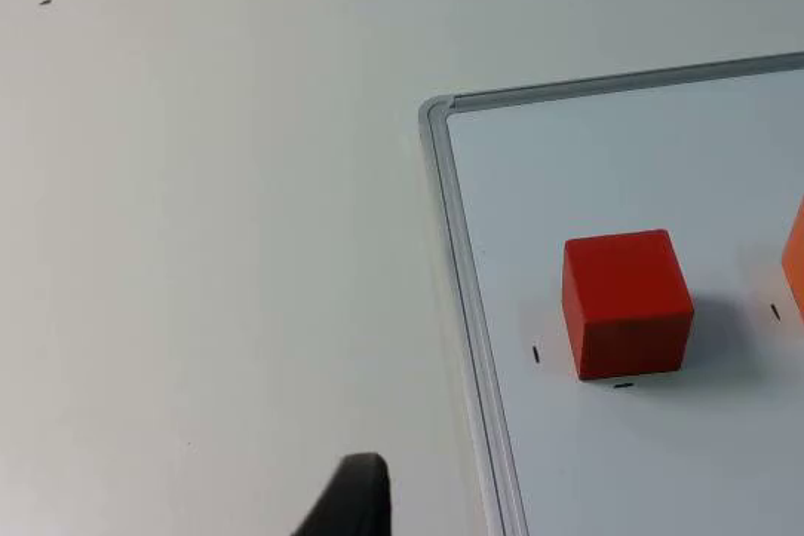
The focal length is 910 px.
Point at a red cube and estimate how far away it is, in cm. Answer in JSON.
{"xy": [625, 296], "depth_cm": 40.9}
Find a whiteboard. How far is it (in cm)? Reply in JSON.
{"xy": [737, 474], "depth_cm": 40.7}
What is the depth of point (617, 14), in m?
0.653
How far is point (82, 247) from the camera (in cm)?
52.8
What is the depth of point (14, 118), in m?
0.612
